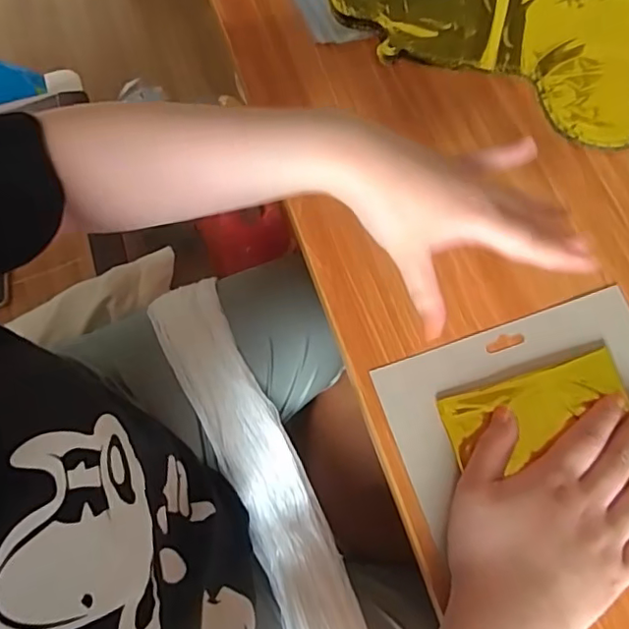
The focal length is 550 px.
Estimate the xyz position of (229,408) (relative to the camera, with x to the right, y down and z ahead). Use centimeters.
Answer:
(-8.4, 9.2, 56.3)

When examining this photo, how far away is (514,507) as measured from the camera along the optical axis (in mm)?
317

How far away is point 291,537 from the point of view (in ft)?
1.833

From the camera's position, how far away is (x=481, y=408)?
367 millimetres

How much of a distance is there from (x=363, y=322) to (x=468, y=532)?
0.146 m

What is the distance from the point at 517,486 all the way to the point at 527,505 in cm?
1.3

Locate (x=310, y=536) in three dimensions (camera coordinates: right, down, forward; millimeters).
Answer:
(-3, 218, 564)

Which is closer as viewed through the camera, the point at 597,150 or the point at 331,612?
the point at 597,150

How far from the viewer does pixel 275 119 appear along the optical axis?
333 millimetres

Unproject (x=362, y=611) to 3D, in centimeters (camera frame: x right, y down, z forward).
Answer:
(4.5, 27.4, 53.3)

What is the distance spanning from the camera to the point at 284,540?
1.822 ft

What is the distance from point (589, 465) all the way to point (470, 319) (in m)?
0.115

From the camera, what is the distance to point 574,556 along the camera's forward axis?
30.9cm

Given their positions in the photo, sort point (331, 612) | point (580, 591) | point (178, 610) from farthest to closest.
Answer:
point (331, 612), point (178, 610), point (580, 591)

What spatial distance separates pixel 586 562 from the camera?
0.310 metres

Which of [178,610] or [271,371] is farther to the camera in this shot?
[271,371]

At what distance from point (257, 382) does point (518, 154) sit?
1.100 ft

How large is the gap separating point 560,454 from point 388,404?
0.352 feet

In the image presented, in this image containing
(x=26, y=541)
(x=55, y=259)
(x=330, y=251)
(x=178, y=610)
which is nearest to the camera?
(x=26, y=541)

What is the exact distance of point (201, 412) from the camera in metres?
0.558

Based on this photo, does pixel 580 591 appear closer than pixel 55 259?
Yes

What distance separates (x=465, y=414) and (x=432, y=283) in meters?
0.091

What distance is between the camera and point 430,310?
0.349 metres
